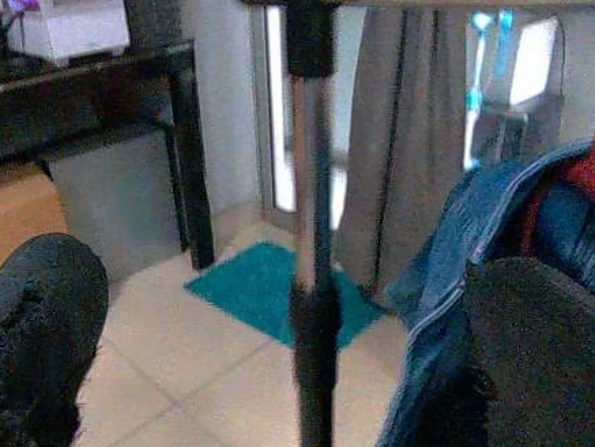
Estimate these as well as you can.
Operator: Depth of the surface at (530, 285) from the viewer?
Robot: About 0.090 m from the camera.
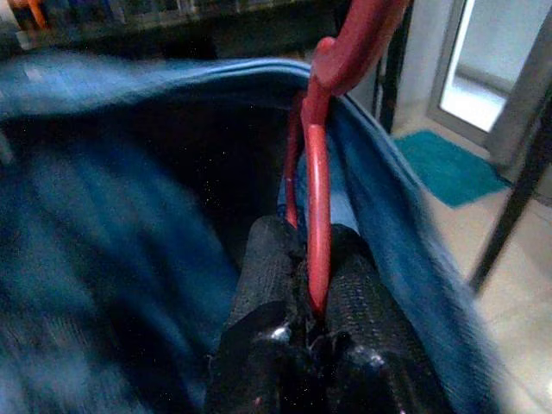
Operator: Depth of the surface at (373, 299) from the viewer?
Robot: About 0.063 m from the camera.
